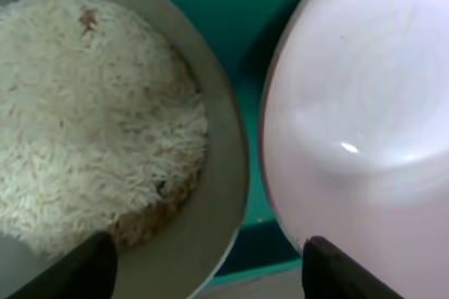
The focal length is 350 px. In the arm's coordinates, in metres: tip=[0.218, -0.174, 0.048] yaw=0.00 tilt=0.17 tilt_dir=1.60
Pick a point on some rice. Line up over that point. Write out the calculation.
Rice: at (76, 110)
Spot straight below the gripper: (208, 216)
Error right in the picture ~ -0.050 m
Error up in the picture ~ 0.027 m
Picture right, in the arm's axes = (cos(yaw), sin(yaw)) = (cos(0.00), sin(0.00)) = (1.000, 0.000)
Picture up, in the arm's axes = (-sin(yaw), cos(yaw)) = (0.000, 1.000)
Move = error right * picture right + error up * picture up = -0.050 * (1.000, 0.000) + 0.027 * (0.000, 1.000) = (-0.050, 0.027) m
Target = tip + move = (0.218, -0.174) + (-0.050, 0.027) = (0.168, -0.147) m
Length of the move = sqrt((-0.050)**2 + 0.027**2) = 0.057 m
Lined up to begin with (within 0.02 m)? 0.057 >= 0.02, so no
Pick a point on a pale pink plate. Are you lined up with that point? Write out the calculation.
Pale pink plate: at (410, 99)
Spot straight below the gripper: (208, 216)
Error right in the picture ~ 0.075 m
Error up in the picture ~ 0.032 m
Picture right, in the arm's axes = (cos(yaw), sin(yaw)) = (cos(0.00), sin(0.00)) = (1.000, 0.000)
Picture up, in the arm's axes = (-sin(yaw), cos(yaw)) = (0.000, 1.000)
Move = error right * picture right + error up * picture up = 0.075 * (1.000, 0.000) + 0.032 * (0.000, 1.000) = (0.075, 0.032) m
Target = tip + move = (0.218, -0.174) + (0.075, 0.032) = (0.293, -0.142) m
Length of the move = sqrt(0.075**2 + 0.032**2) = 0.082 m
Lined up (within 0.02 m)? 0.082 >= 0.02, so no
